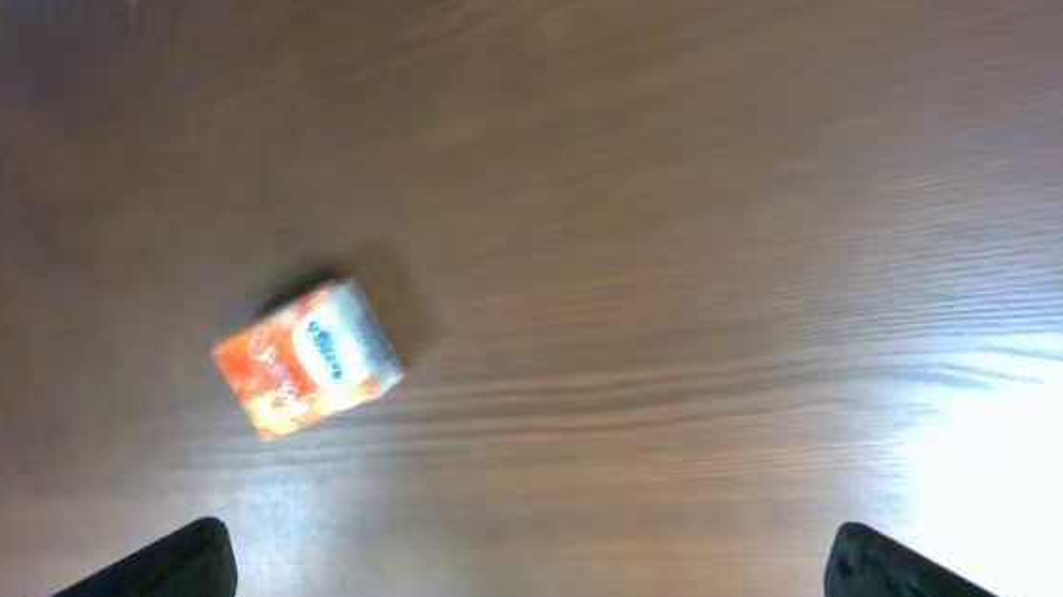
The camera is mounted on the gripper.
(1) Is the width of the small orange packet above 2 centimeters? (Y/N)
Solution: Y
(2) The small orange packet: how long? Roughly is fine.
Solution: 8 centimeters
